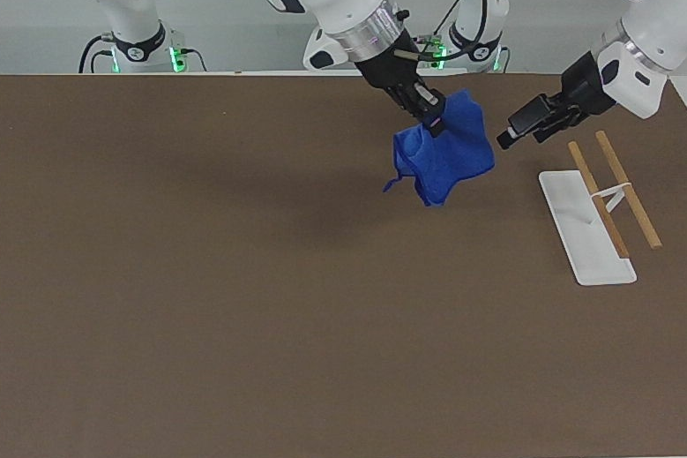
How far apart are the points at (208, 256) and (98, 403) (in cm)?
28.7
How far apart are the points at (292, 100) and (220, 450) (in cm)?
71.0
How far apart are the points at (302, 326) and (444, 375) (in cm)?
24.0
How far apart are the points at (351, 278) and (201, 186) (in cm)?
34.4
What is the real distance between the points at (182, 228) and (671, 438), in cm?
85.6
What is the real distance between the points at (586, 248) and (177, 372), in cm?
74.9
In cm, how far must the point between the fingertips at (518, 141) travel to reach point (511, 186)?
28.8
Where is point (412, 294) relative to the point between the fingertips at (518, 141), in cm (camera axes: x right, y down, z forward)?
-13.3, 25.5, 13.3
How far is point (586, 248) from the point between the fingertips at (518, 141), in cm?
32.5
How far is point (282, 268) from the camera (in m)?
0.961
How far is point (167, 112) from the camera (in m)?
1.170
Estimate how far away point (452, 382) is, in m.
0.850
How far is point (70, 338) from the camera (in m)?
0.879
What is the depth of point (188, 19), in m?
1.859
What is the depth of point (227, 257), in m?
0.969
